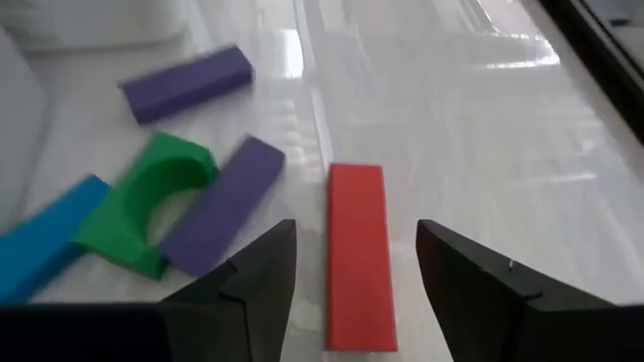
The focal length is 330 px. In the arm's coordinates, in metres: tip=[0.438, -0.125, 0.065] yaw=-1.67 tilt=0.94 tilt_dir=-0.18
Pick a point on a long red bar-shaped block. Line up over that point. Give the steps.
Long red bar-shaped block: at (360, 298)
Going straight down, the gripper lands at: (333, 283)
Offset right in the picture ≈ 0.013 m
Offset up in the picture ≈ -0.006 m
Picture right, in the arm's axes = (cos(yaw), sin(yaw)) = (cos(-1.67), sin(-1.67)) = (-0.099, -0.995)
Picture up, in the arm's axes = (-sin(yaw), cos(yaw)) = (0.995, -0.099)
Move = offset right * picture right + offset up * picture up = 0.013 * (-0.099, -0.995) + (-0.006) * (0.995, -0.099) = (-0.007, -0.012) m
New position = tip + move = (0.438, -0.125) + (-0.007, -0.012) = (0.431, -0.137) m
Length of the move = sqrt((-0.007)^2 + (-0.012)^2) = 0.014 m
Lined up before moving (within 0.02 m)? 0.014 < 0.02, so yes
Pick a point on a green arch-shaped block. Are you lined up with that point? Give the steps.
Green arch-shaped block: at (173, 167)
Going straight down, the gripper lands at: (333, 283)
Offset right in the picture ≈ -0.078 m
Offset up in the picture ≈ 0.049 m
Picture right, in the arm's axes = (cos(yaw), sin(yaw)) = (cos(-1.67), sin(-1.67)) = (-0.099, -0.995)
Picture up, in the arm's axes = (-sin(yaw), cos(yaw)) = (0.995, -0.099)
Move = offset right * picture right + offset up * picture up = -0.078 * (-0.099, -0.995) + 0.049 * (0.995, -0.099) = (0.056, 0.073) m
New position = tip + move = (0.438, -0.125) + (0.056, 0.073) = (0.494, -0.052) m
Length of the move = sqrt(0.056^2 + 0.073^2) = 0.092 m
Lined up (within 0.02 m)? 0.092 >= 0.02, so no
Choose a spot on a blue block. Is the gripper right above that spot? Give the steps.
Blue block: at (38, 251)
Going straight down, the gripper lands at: (333, 283)
Offset right in the picture ≈ -0.128 m
Offset up in the picture ≈ 0.008 m
Picture right, in the arm's axes = (cos(yaw), sin(yaw)) = (cos(-1.67), sin(-1.67)) = (-0.099, -0.995)
Picture up, in the arm's axes = (-sin(yaw), cos(yaw)) = (0.995, -0.099)
Move = offset right * picture right + offset up * picture up = -0.128 * (-0.099, -0.995) + 0.008 * (0.995, -0.099) = (0.021, 0.127) m
New position = tip + move = (0.438, -0.125) + (0.021, 0.127) = (0.459, 0.002) m
Length of the move = sqrt(0.021^2 + 0.127^2) = 0.129 m
Lined up (within 0.02 m)? 0.129 >= 0.02, so no
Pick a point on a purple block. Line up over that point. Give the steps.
Purple block: at (195, 244)
Going straight down, the gripper lands at: (333, 283)
Offset right in the picture ≈ -0.064 m
Offset up in the picture ≈ 0.016 m
Picture right, in the arm's axes = (cos(yaw), sin(yaw)) = (cos(-1.67), sin(-1.67)) = (-0.099, -0.995)
Picture up, in the arm's axes = (-sin(yaw), cos(yaw)) = (0.995, -0.099)
Move = offset right * picture right + offset up * picture up = -0.064 * (-0.099, -0.995) + 0.016 * (0.995, -0.099) = (0.022, 0.062) m
New position = tip + move = (0.438, -0.125) + (0.022, 0.062) = (0.460, -0.063) m
Length of the move = sqrt(0.022^2 + 0.062^2) = 0.066 m
Lined up before moving (within 0.02 m)? 0.066 >= 0.02, so no
